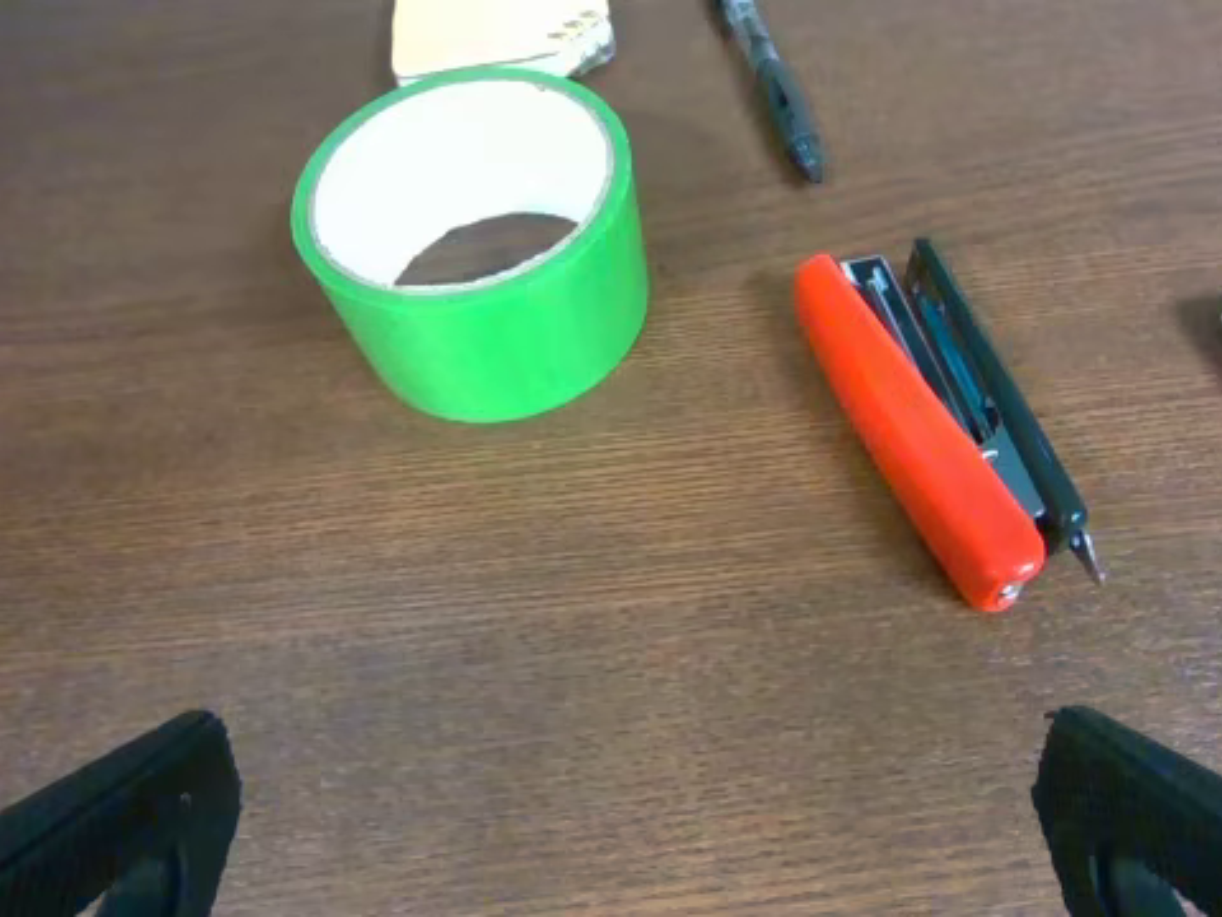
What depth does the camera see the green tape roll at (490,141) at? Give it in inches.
9.7 in
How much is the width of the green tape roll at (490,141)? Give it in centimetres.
8.0 cm
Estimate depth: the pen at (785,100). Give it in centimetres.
28.0 cm
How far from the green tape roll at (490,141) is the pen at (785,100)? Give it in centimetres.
10.3 cm
